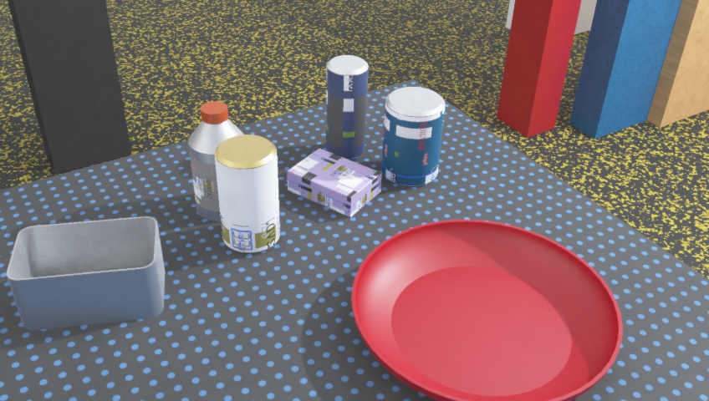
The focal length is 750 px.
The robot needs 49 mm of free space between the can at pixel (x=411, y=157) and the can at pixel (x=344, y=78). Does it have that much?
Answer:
No.
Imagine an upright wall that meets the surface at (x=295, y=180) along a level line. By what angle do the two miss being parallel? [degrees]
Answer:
0
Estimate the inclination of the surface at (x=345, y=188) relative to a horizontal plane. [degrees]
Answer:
0
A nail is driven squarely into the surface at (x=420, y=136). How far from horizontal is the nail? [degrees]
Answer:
0
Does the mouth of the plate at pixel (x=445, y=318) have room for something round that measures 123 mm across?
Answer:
Yes.
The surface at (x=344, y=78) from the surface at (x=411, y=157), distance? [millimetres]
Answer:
129
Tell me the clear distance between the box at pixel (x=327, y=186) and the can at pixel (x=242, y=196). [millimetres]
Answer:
67
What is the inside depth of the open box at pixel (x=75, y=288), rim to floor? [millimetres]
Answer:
65
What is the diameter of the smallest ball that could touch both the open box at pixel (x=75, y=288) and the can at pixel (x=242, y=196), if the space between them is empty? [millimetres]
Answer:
73
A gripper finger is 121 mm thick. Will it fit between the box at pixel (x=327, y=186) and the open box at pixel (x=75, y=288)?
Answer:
Yes.
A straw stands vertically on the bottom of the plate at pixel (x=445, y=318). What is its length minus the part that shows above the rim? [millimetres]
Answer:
34
